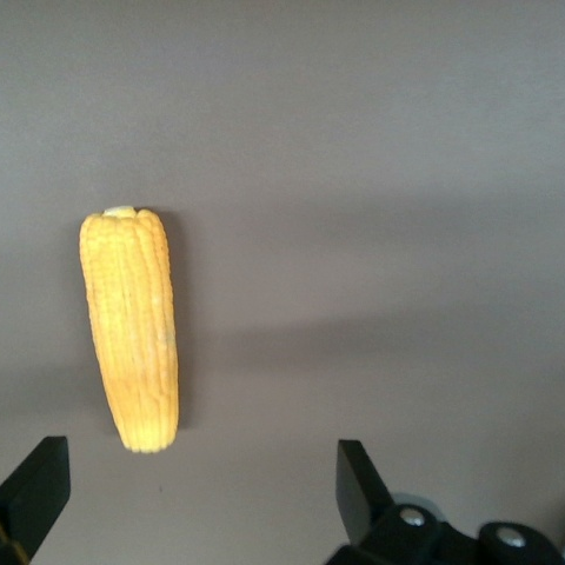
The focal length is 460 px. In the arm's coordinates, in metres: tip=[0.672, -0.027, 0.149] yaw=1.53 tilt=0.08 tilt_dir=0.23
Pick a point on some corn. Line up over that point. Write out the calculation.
Corn: at (123, 240)
Where the gripper would land: (214, 331)
Error right in the picture ≈ -0.047 m
Error up in the picture ≈ 0.066 m
Picture right, in the arm's axes = (cos(yaw), sin(yaw)) = (cos(1.53), sin(1.53)) = (0.041, 0.999)
Picture up, in the arm's axes = (-sin(yaw), cos(yaw)) = (-0.999, 0.041)
Move = error right × picture right + error up × picture up = -0.047 × (0.041, 0.999) + 0.066 × (-0.999, 0.041) = (-0.068, -0.044) m
New position = tip + move = (0.672, -0.027) + (-0.068, -0.044) = (0.604, -0.071) m
Length of the move = √((-0.068)² + (-0.044)²) = 0.081 m
Lined up before the move (within 0.02 m)? 0.081 ≥ 0.02, so no
